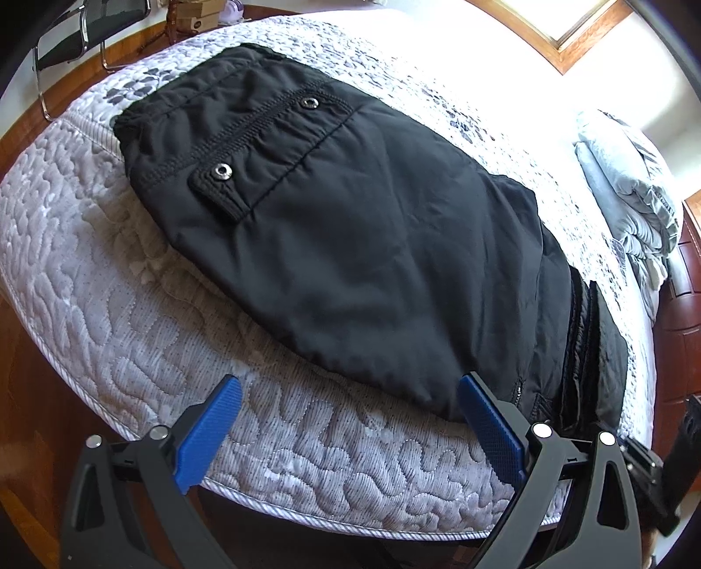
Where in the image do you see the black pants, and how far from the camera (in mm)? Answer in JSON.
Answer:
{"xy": [351, 228], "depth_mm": 146}

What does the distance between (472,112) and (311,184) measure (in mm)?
521

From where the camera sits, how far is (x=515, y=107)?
0.674 metres

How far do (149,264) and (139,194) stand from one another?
0.051 m

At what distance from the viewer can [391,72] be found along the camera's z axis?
0.347m

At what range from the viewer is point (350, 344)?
0.445 feet

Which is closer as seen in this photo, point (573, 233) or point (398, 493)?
point (398, 493)

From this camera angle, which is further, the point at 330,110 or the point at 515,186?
the point at 515,186

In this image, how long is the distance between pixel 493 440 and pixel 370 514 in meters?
0.116

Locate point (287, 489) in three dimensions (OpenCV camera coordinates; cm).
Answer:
(-3.7, 11.2, 12.6)

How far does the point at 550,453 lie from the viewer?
0.164ft

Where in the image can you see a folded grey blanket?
(631,188)

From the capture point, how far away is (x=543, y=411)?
6.79 inches

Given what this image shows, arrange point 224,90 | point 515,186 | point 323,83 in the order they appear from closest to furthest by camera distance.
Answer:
point 224,90
point 323,83
point 515,186

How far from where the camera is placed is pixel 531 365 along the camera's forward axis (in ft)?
0.583

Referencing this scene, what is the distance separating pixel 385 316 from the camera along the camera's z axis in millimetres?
149

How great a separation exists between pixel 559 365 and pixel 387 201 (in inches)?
8.32

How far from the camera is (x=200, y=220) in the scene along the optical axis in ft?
0.370

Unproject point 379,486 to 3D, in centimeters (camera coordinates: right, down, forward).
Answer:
(1.8, 11.9, 13.8)
